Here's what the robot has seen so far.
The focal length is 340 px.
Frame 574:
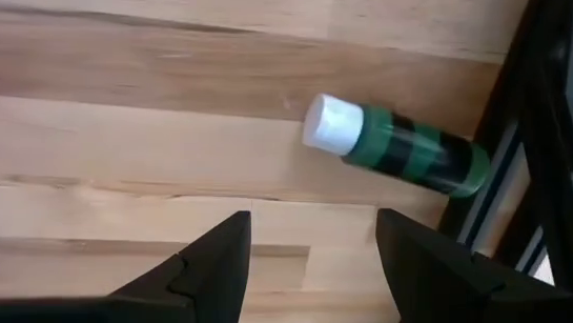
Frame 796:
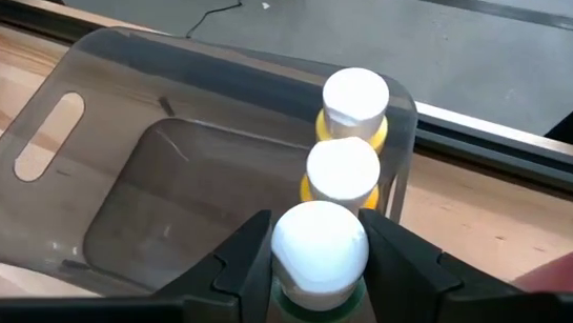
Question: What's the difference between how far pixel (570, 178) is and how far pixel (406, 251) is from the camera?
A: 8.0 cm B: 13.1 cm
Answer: B

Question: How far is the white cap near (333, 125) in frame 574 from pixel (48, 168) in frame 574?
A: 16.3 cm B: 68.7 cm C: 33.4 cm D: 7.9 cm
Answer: A

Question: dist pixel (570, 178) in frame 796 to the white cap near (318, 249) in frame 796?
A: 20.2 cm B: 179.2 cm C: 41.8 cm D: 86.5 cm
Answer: A

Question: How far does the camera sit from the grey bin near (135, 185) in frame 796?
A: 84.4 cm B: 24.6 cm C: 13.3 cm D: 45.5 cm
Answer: B

